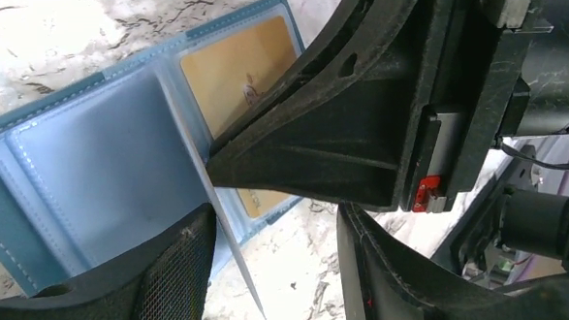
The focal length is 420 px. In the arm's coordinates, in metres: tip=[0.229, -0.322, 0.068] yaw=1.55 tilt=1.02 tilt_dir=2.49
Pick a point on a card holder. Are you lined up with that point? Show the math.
Card holder: pixel (54, 182)
Spot straight below the gripper: (192, 189)
Offset right in the picture ≈ -0.056 m
Offset up in the picture ≈ 0.010 m
Picture right, in the arm's axes = (cos(yaw), sin(yaw)) = (cos(1.55), sin(1.55)) = (0.021, 1.000)
Picture up, in the arm's axes = (-sin(yaw), cos(yaw)) = (-1.000, 0.021)
Move = offset right * picture right + offset up * picture up = -0.056 * (0.021, 1.000) + 0.010 * (-1.000, 0.021) = (-0.011, -0.056) m
New position = tip + move = (0.229, -0.322) + (-0.011, -0.056) = (0.218, -0.378) m
Distance to move = sqrt((-0.011)^2 + (-0.056)^2) = 0.057 m
Lined up (within 0.02 m)? 0.057 >= 0.02, so no
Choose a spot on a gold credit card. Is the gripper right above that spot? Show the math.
Gold credit card: pixel (234, 69)
Spot straight below the gripper: (192, 189)
Offset right in the picture ≈ 0.019 m
Offset up in the picture ≈ 0.053 m
Picture right, in the arm's axes = (cos(yaw), sin(yaw)) = (cos(1.55), sin(1.55)) = (0.021, 1.000)
Picture up, in the arm's axes = (-sin(yaw), cos(yaw)) = (-1.000, 0.021)
Move = offset right * picture right + offset up * picture up = 0.019 * (0.021, 1.000) + 0.053 * (-1.000, 0.021) = (-0.053, 0.020) m
New position = tip + move = (0.229, -0.322) + (-0.053, 0.020) = (0.176, -0.302) m
Distance to move = sqrt((-0.053)^2 + 0.020^2) = 0.057 m
Lined up (within 0.02 m)? 0.057 >= 0.02, so no
